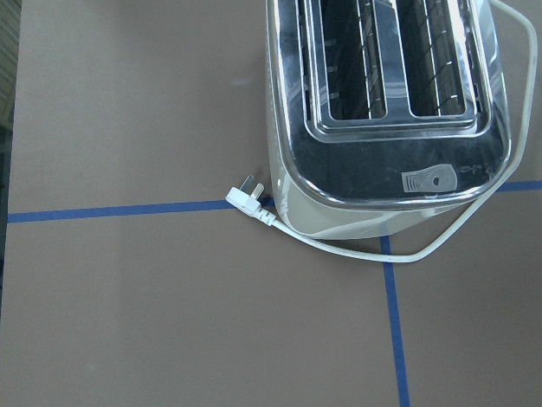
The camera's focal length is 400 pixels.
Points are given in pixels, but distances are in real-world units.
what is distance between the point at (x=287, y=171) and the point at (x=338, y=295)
20.4 cm.

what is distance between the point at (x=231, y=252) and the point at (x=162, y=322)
10.0 cm.

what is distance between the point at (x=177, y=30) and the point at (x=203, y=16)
3.7 cm.

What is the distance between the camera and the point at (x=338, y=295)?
41.7 cm.

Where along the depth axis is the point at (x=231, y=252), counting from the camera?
42.6 cm.

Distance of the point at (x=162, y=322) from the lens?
41.0 cm.

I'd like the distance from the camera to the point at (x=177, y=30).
48.1 cm.

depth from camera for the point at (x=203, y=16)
48.5 cm.

